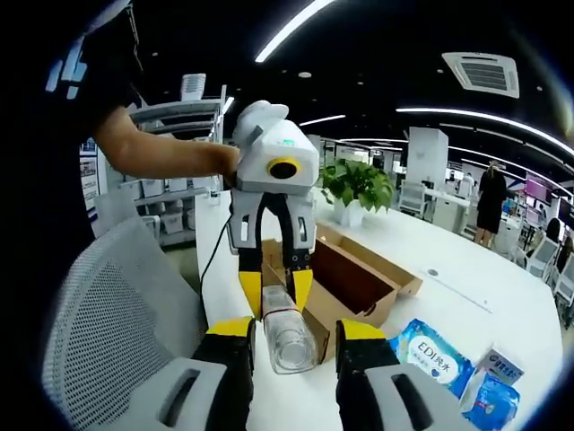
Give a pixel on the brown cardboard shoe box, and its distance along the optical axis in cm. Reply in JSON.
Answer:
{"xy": [354, 278], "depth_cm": 36.1}

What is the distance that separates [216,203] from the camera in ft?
3.630

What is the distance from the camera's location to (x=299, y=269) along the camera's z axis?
180mm

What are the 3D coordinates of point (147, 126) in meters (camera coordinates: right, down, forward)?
(-2.636, -1.868, 2.229)

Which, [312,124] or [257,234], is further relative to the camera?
[312,124]

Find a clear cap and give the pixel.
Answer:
[289,340]

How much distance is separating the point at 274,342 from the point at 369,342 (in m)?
0.054

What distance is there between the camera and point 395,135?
485.5 centimetres

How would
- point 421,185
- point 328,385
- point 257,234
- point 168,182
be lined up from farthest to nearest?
point 421,185 → point 168,182 → point 328,385 → point 257,234

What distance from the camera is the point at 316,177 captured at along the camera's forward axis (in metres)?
0.170

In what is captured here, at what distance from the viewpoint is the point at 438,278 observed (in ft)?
1.433

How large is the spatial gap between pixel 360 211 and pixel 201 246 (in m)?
0.677

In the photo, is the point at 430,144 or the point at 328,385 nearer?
the point at 328,385

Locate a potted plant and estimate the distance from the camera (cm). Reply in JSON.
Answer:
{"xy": [356, 184], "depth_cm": 72.9}

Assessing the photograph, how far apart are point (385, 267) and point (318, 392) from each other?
0.358m

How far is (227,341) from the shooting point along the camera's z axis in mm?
74

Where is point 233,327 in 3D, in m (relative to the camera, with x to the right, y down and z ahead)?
(-0.032, 0.051, 0.087)

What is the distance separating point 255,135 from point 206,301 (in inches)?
13.95

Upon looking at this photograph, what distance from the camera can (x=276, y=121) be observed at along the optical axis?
14.9 centimetres

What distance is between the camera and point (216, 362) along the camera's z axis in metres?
0.058
